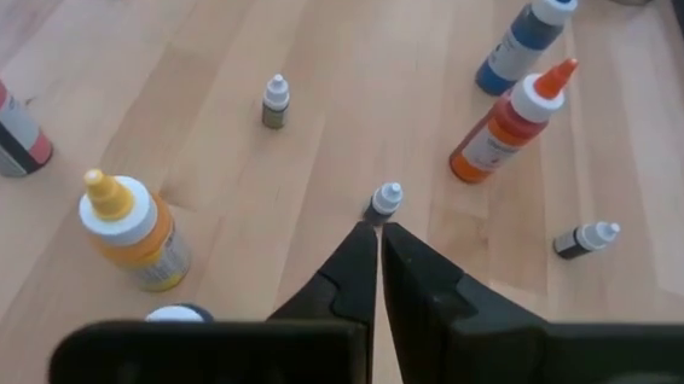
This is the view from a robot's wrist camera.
- If I want a cropped picture showing the small white-capped bottle at (592, 236) without the tiny white-capped bottle at (388, 195), should I cut from the right or left side?
= left
- If a push sent the tiny white-capped bottle at (388, 195) sliding toward the small white-capped bottle at (592, 236), which direction would it head from the camera's viewpoint, left or right?
= right
